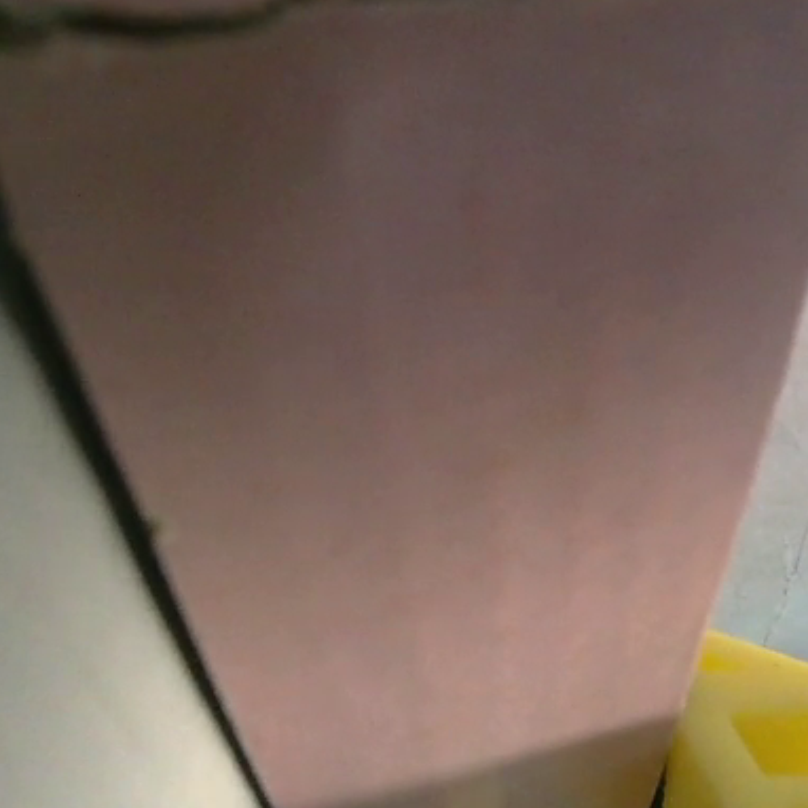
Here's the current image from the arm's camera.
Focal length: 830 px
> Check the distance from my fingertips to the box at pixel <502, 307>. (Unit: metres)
0.062 metres
